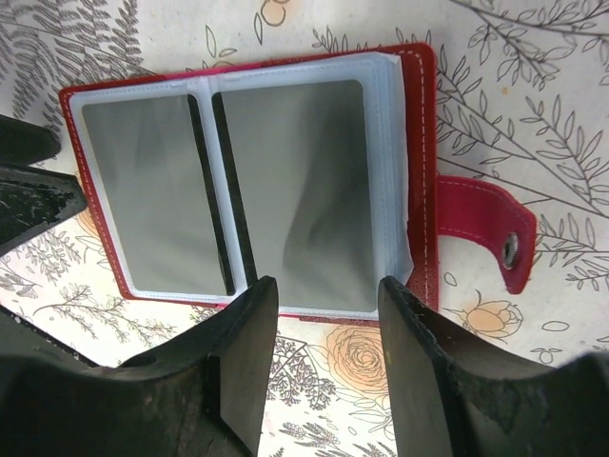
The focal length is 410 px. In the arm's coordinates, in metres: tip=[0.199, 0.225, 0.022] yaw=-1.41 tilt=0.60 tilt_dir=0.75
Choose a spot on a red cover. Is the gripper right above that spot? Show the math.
Red cover: pixel (463, 208)
Where the gripper would land: (334, 274)
Gap right in the picture ≈ 0.043 m
Gap up in the picture ≈ 0.029 m
Picture right, in the arm's axes = (cos(yaw), sin(yaw)) = (cos(-1.41), sin(-1.41)) = (0.160, -0.987)
Picture up, in the arm's axes = (-sin(yaw), cos(yaw)) = (0.987, 0.160)
Move = gap right × picture right + gap up × picture up = 0.043 × (0.160, -0.987) + 0.029 × (0.987, 0.160) = (0.036, -0.038) m
New position = tip + move = (0.199, 0.225) + (0.036, -0.038) = (0.235, 0.187) m
Length of the move = √(0.036² + (-0.038)²) = 0.052 m
Lined up (within 0.02 m)? 0.052 ≥ 0.02, so no
